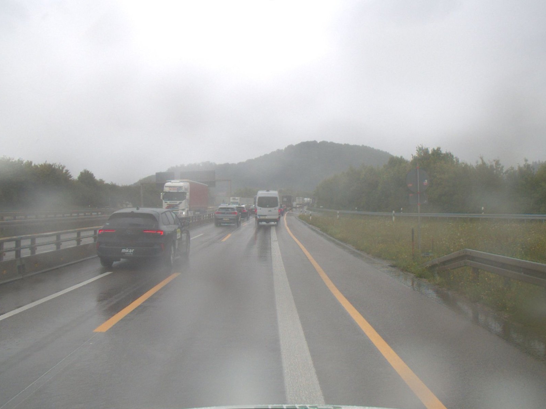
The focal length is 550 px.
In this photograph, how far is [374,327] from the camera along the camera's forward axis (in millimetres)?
7179

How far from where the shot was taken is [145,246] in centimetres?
1265

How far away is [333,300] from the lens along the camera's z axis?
9.17 metres

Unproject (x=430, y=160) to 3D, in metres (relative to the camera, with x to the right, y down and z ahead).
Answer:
(18.73, -4.97, 65.69)

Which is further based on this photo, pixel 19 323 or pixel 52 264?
pixel 52 264

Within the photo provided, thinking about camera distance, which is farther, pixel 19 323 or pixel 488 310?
pixel 488 310

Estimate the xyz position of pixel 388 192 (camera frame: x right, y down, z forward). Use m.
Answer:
(16.68, -1.61, 79.43)

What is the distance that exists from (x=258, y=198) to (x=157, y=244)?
29.2 m

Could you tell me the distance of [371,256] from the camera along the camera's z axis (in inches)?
728

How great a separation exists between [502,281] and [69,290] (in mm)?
7580

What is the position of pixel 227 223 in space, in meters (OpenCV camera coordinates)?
(-3.40, 1.36, 40.84)

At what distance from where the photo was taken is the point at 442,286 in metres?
11.3

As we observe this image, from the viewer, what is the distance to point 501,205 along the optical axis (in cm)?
5070

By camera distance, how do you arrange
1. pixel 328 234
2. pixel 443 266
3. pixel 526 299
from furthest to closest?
pixel 328 234
pixel 443 266
pixel 526 299

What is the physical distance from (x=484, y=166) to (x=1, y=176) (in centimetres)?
6347

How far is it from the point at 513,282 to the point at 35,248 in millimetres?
9692

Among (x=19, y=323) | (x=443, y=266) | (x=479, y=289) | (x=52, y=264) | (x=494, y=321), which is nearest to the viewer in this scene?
(x=19, y=323)

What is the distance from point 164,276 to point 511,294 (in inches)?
295

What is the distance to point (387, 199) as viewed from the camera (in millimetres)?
79217

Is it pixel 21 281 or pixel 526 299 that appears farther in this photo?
pixel 21 281

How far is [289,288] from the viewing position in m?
10.5

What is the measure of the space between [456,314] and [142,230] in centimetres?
737

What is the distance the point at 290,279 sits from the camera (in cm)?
1175
